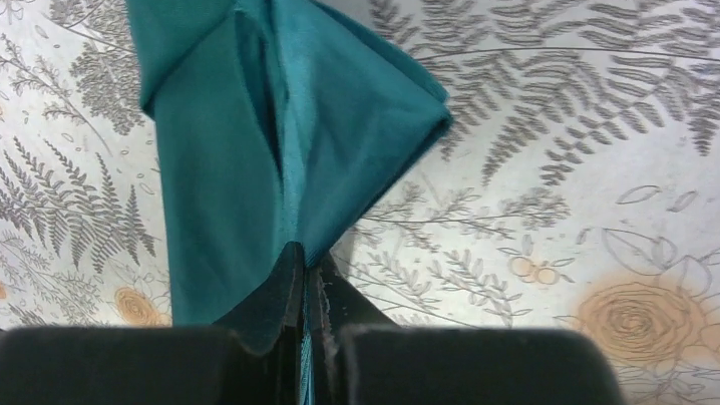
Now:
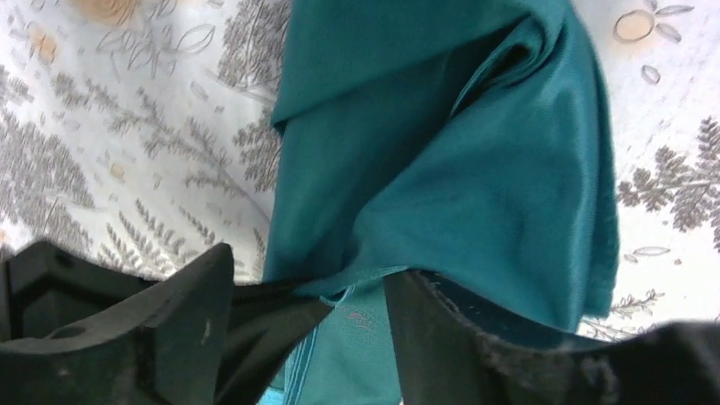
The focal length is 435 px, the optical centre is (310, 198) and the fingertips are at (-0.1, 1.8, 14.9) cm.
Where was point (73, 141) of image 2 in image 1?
out of view
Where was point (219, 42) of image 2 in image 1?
out of view
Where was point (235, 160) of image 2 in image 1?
[74, 90]
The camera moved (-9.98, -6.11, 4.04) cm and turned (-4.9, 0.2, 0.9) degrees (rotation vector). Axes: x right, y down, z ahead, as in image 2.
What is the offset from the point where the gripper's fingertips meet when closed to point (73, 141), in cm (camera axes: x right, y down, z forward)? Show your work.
Match in image 1: out of view, so can't triangulate
Depth by eye: about 22.8 cm
Right of the camera = (x - centre x) * depth / focal length = (73 - 310) * 22.8 / 435 = -12.4 cm
Down from the camera = (y - centre y) * depth / focal length = (141 - 198) * 22.8 / 435 = -3.0 cm
From the fingertips = (right, down, depth) - fingertips = (-12.4, -3.0, 22.8) - (-0.1, 1.8, 14.9) = (-12.3, -4.8, 7.9) cm
Would the fingertips close on that exact spot? no
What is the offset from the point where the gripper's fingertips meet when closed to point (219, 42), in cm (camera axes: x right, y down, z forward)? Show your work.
Match in image 1: out of view, so can't triangulate
Depth by eye: about 16.5 cm
Right of the camera = (x - centre x) * depth / focal length = (219 - 310) * 16.5 / 435 = -3.5 cm
Down from the camera = (y - centre y) * depth / focal length = (42 - 198) * 16.5 / 435 = -5.9 cm
From the fingertips = (right, down, depth) - fingertips = (-3.5, -5.9, 16.5) - (-0.1, 1.8, 14.9) = (-3.4, -7.7, 1.6) cm
Would the fingertips close on that exact spot? no
